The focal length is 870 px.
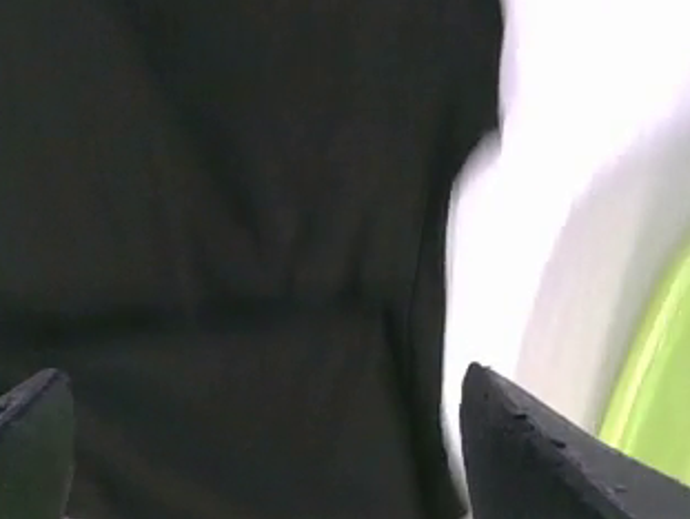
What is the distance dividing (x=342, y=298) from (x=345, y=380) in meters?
0.035

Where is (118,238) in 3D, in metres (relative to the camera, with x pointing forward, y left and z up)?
(0.363, 0.096, 0.009)

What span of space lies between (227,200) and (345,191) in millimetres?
48

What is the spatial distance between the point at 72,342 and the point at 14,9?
141 mm

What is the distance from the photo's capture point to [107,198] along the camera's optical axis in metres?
0.359

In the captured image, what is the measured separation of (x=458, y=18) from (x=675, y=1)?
81 mm

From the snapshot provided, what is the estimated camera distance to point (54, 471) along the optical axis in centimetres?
13.1

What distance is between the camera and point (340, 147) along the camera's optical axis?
1.141ft

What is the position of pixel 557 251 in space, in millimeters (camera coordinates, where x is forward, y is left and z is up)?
(356, -85, 3)

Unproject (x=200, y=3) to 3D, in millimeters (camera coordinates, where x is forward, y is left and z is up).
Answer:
(340, 57, 101)

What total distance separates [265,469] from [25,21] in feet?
0.697

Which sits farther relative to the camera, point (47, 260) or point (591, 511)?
point (47, 260)

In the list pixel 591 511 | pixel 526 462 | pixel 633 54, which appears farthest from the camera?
pixel 633 54

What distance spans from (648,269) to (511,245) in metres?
0.055

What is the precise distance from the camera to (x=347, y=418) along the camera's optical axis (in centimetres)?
36.8

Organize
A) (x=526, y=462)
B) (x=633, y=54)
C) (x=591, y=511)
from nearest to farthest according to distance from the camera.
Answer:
(x=591, y=511), (x=526, y=462), (x=633, y=54)

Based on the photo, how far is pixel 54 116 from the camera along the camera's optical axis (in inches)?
13.90

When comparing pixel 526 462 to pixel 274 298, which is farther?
pixel 274 298

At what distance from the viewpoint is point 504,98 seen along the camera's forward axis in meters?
0.345

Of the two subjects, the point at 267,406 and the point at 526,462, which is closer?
the point at 526,462

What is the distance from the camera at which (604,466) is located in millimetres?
103

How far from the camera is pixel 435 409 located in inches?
14.56

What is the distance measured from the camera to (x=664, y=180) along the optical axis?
347 mm
